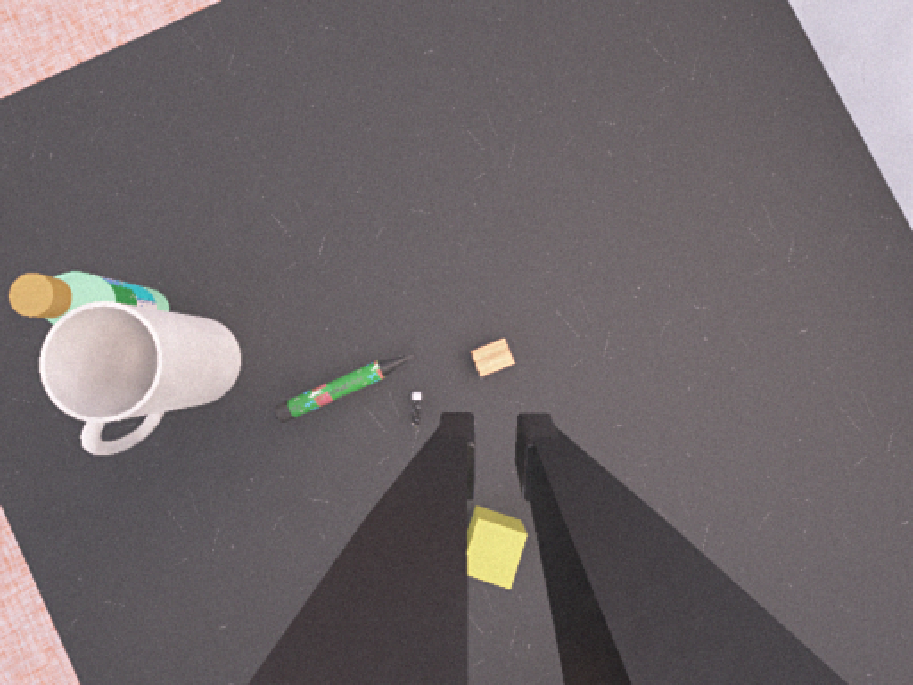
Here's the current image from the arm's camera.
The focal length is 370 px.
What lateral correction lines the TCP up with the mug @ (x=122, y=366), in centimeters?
30.2cm to the left
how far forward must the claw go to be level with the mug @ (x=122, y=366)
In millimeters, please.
176mm
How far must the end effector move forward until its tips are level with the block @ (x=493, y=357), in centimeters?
20.7cm
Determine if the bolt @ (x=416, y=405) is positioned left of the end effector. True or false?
true
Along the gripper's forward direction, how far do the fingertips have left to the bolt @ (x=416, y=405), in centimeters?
19.8cm
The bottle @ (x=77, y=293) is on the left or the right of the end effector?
left
